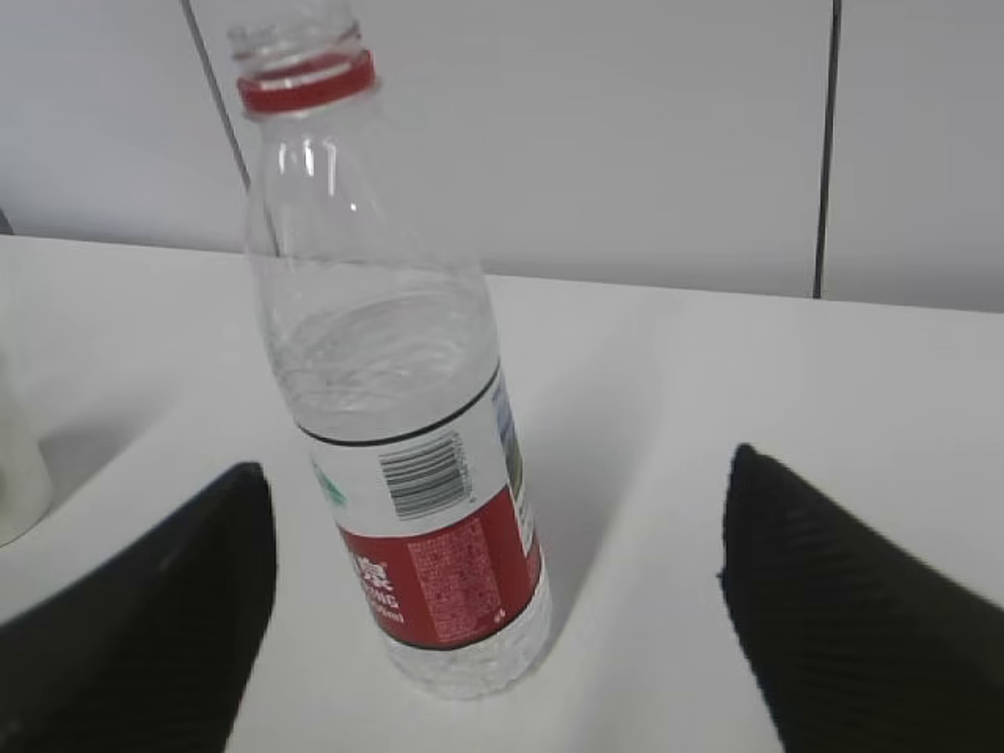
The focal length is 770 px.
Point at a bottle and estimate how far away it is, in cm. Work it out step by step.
Pixel: (378, 322)
Edges: (279, 386), (493, 319)
Apparent size = sqrt((493 - 279)^2 + (386 - 319)^2) = 224 px
True size ≈ 6.0 cm
Distance from the camera = focal length * true size / apparent size = 770 * 6.0 / 224 = 20.6 cm
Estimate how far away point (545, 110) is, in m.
0.46
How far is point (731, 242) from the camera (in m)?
0.45
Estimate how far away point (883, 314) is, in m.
0.42
